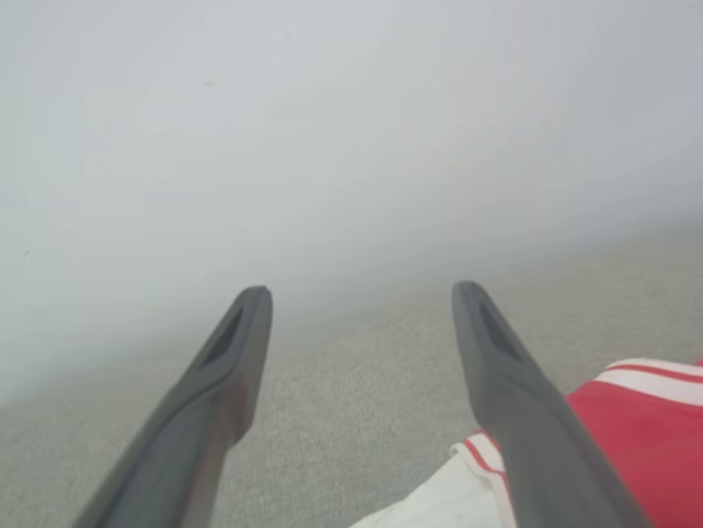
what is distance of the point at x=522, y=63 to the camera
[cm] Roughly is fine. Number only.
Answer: 44
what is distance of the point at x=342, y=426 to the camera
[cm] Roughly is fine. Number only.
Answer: 28
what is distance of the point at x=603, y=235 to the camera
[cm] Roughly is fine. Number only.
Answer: 58
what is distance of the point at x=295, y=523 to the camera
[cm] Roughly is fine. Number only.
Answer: 23
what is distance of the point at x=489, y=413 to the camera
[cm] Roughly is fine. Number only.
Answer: 8
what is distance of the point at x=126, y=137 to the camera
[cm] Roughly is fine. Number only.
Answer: 41
